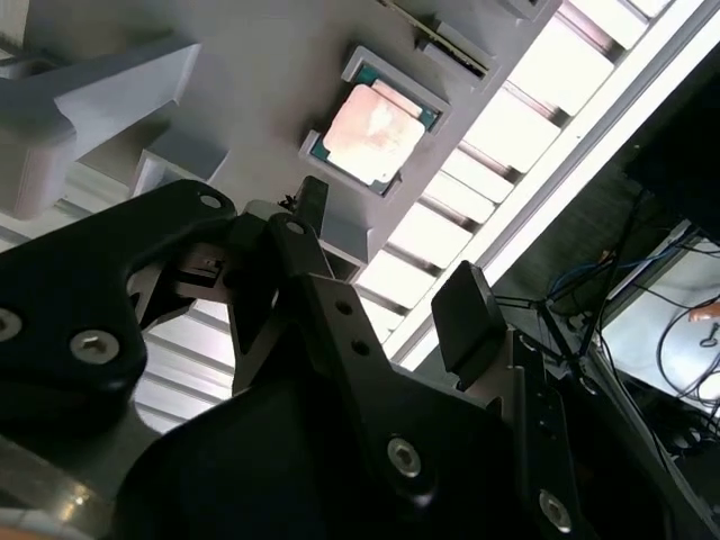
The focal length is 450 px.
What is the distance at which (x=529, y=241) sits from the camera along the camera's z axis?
0.954 ft

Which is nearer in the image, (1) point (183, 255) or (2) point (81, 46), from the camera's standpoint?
(1) point (183, 255)

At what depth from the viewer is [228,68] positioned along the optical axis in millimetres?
228

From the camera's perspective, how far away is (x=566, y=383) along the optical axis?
109 millimetres

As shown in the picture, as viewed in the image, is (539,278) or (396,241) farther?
(539,278)

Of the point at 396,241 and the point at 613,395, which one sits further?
the point at 613,395

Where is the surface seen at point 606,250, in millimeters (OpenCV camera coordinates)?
(709, -50, 1264)

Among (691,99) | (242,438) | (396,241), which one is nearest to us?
(242,438)

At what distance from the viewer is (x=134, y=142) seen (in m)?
0.250

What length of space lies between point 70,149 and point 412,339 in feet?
0.866

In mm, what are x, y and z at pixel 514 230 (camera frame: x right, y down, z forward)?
(101, -24, 288)

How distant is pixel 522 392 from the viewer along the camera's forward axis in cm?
9.2

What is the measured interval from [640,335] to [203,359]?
130.8cm

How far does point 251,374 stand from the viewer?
99mm

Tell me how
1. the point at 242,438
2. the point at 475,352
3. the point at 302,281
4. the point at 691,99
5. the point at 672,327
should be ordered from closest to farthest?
the point at 242,438, the point at 302,281, the point at 475,352, the point at 691,99, the point at 672,327

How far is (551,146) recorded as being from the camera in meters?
0.257

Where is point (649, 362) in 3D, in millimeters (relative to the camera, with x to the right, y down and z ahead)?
(874, 285, 1324)

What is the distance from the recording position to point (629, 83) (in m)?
0.238

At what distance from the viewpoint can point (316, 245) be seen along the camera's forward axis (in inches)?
4.28

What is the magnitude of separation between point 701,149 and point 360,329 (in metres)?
1.191

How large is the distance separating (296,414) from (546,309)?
4.083ft

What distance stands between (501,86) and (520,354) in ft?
0.583

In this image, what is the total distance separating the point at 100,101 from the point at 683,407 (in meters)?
1.920
